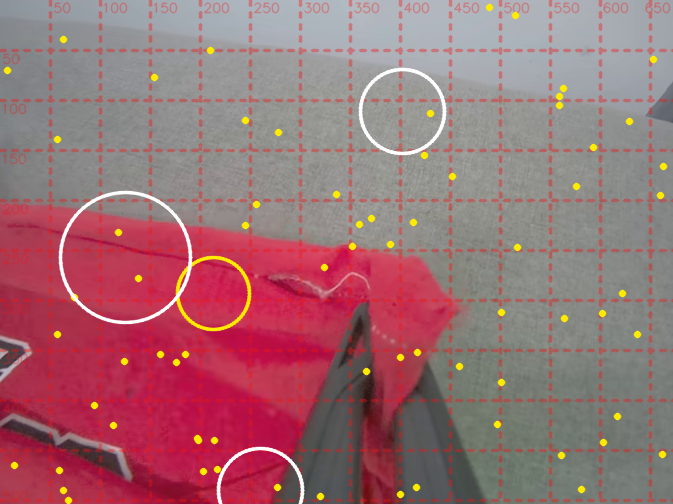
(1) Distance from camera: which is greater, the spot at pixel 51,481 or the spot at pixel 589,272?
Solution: spot at pixel 589,272
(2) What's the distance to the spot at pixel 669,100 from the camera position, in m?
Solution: 0.362
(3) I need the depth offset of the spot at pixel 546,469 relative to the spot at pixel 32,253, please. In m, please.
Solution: -0.064
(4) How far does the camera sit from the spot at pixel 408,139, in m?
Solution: 0.240
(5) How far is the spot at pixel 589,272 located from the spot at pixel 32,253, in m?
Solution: 0.322
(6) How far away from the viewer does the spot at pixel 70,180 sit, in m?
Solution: 0.246
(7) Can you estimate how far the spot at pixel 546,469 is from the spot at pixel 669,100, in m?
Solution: 0.462
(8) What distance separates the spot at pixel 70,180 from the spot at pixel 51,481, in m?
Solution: 0.183
